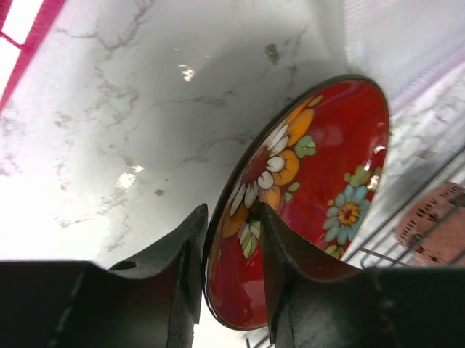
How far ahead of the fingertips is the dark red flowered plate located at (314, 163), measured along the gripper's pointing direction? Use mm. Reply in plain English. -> Along the gripper's pointing direction, the dark red flowered plate located at (314, 163) lies ahead of the fingertips by 36 millimeters.
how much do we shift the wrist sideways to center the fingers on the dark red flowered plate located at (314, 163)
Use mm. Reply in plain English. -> I need to move sideways to line up with the dark red flowered plate located at (314, 163), and the move is 49 millimeters to the right.
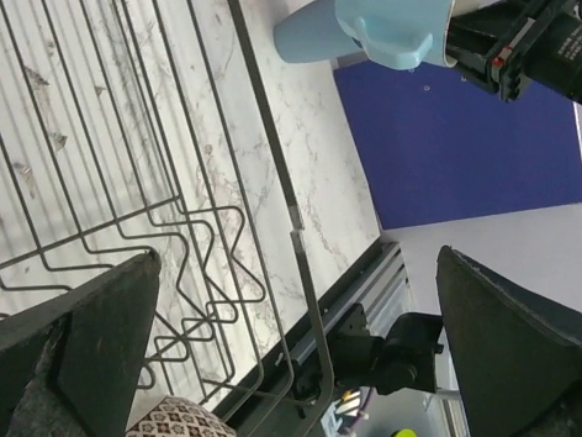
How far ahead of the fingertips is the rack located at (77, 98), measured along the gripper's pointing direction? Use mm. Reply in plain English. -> Along the gripper's pointing direction, the rack located at (77, 98) lies ahead of the fingertips by 200 millimeters.
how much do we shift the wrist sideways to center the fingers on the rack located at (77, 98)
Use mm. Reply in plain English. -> I need to move sideways to line up with the rack located at (77, 98), and the move is 161 millimeters to the left.
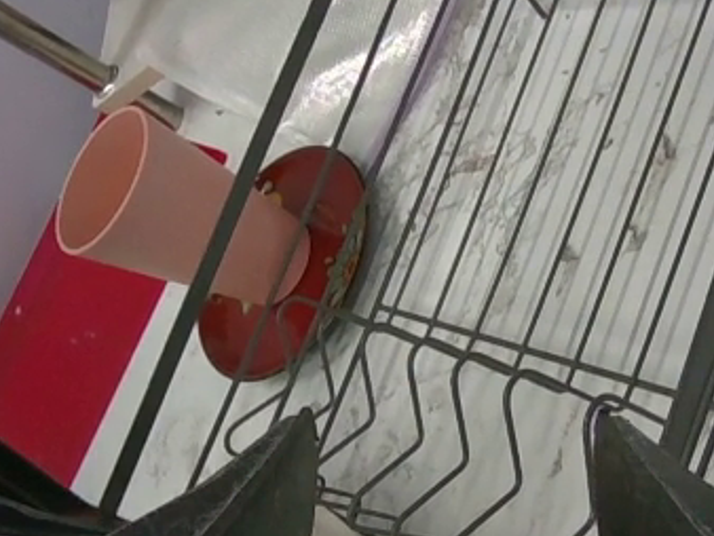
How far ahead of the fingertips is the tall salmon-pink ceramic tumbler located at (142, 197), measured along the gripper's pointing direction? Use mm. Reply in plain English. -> Along the gripper's pointing direction, the tall salmon-pink ceramic tumbler located at (142, 197) lies ahead of the fingertips by 242 millimeters.
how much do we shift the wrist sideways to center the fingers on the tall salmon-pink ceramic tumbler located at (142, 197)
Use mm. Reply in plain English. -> I need to move sideways to line up with the tall salmon-pink ceramic tumbler located at (142, 197), and the move is 161 millimeters to the left.
